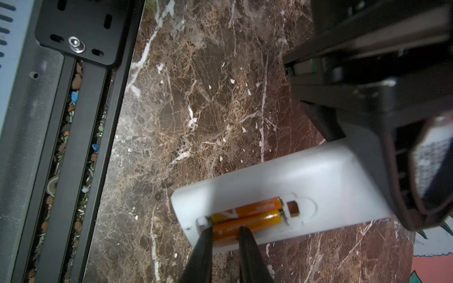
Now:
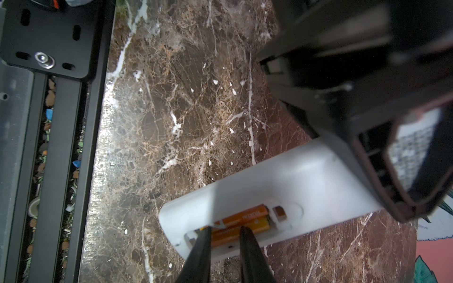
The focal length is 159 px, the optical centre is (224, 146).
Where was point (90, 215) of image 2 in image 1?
[104, 198]
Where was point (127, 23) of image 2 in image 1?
[154, 17]
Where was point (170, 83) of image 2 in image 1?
[189, 78]
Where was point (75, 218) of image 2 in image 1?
[89, 200]
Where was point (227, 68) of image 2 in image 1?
[244, 68]
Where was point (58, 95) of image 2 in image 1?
[84, 79]
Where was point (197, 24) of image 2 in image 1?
[219, 24]
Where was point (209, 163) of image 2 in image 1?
[221, 158]
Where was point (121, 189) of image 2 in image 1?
[135, 176]
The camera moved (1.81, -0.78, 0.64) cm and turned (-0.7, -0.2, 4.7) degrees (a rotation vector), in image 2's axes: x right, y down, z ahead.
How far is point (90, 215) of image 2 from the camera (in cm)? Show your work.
Match in image 1: (104, 198)
Lens distortion: small
Corrected for the turn = (104, 198) rotated by (0.7, 0.2, -4.7) degrees = (110, 205)
Parallax in x = 110 - 90 = 20 px
Pixels from centre = 110 - 224 = -114 px
Depth = (focal length × move right - pixels from centre × move ahead) / parallax = (159 × 1.81 - (-114) × 0.64) / 20 = (287.79 - (-72.96)) / 20 = 360.75 / 20 = 18.0 cm
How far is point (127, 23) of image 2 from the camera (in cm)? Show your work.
Match in image 1: (154, 17)
Lens distortion: small, but non-square pixels can throw off triangulation
Estimated depth ≈ 19.2 cm
